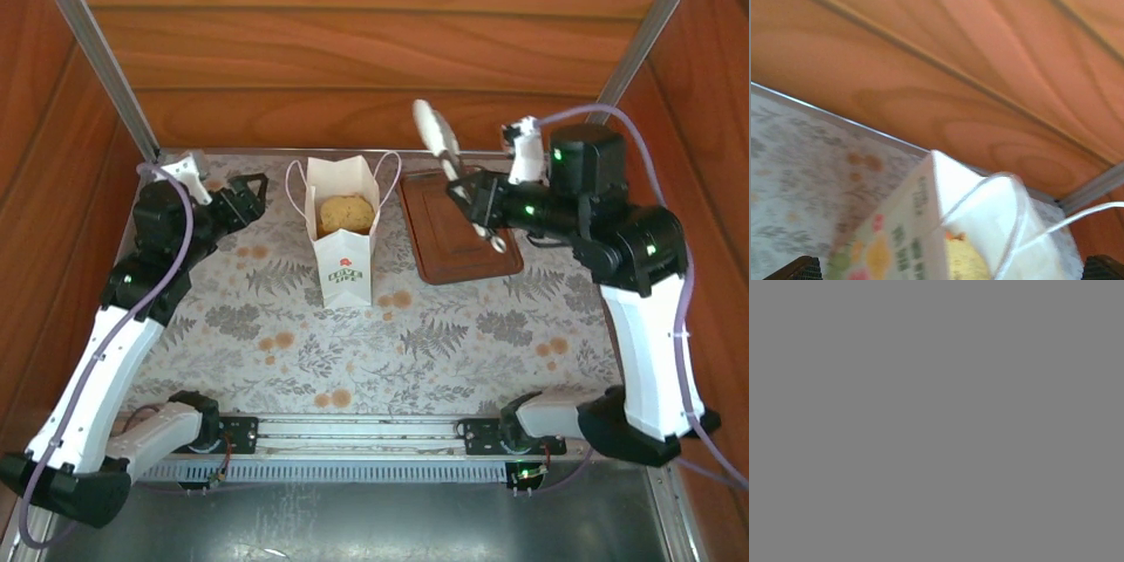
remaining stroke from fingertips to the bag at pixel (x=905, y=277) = 140 millimetres
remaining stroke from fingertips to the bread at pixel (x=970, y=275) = 184 millimetres
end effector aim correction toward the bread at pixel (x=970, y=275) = Right 22 millimetres, down 192 millimetres
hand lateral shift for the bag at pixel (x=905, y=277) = Left 39 millimetres
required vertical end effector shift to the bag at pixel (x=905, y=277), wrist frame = Down 149 millimetres
